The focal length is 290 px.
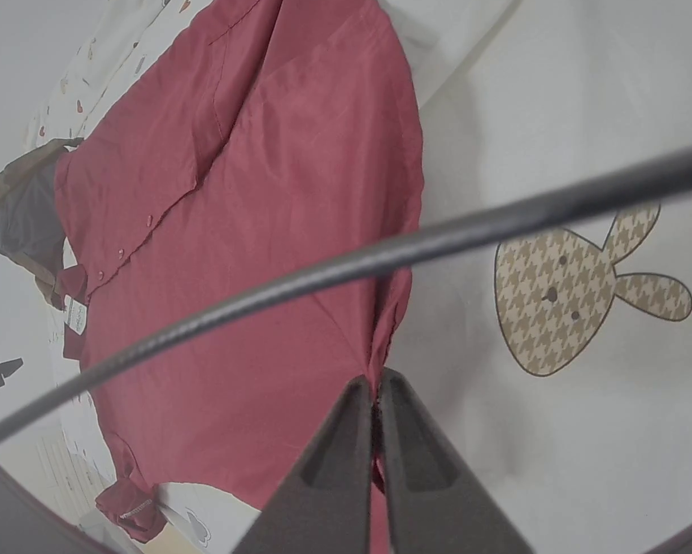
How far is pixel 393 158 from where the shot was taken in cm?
11.8

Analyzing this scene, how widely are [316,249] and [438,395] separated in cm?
8.8

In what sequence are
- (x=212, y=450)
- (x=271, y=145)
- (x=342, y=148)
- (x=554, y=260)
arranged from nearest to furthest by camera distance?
(x=554, y=260), (x=342, y=148), (x=271, y=145), (x=212, y=450)

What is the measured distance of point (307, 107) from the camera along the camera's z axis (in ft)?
0.48

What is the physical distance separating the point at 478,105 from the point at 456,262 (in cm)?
7.1

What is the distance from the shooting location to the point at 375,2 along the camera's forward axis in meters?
0.13

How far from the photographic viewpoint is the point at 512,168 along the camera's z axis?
0.332ft

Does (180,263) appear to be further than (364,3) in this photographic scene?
Yes

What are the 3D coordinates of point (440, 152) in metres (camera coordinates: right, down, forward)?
(0.041, -0.054, 0.116)

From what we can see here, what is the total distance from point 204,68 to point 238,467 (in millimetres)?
334

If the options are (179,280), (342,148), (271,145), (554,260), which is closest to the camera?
(554,260)

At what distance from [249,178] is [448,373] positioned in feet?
0.52

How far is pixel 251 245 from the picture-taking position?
176 mm

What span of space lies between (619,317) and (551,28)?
0.13 m

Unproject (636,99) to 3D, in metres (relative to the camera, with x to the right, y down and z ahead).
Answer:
(0.118, -0.068, 0.069)

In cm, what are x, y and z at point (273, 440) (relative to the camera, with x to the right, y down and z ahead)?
(-4.4, 9.8, 16.6)

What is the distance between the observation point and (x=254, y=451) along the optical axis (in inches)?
6.89

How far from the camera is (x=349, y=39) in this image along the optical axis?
132 millimetres

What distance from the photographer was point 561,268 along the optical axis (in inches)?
3.72

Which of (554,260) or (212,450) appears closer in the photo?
(554,260)

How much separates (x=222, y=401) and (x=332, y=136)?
182 mm

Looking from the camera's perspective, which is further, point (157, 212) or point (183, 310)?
point (157, 212)

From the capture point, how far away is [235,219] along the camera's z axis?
0.612ft
